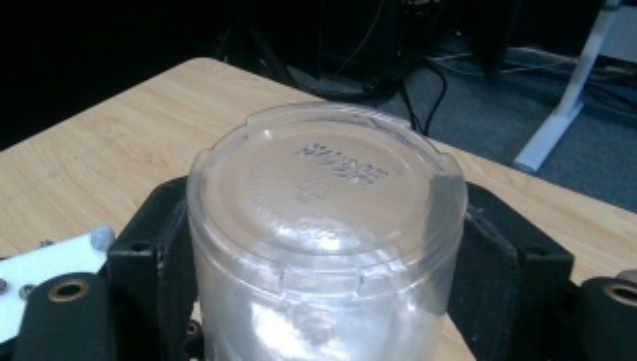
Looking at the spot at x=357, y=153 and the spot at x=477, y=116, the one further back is the spot at x=477, y=116.
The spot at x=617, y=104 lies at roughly 1.74 meters from the camera.
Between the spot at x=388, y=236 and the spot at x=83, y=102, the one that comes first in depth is the spot at x=388, y=236.
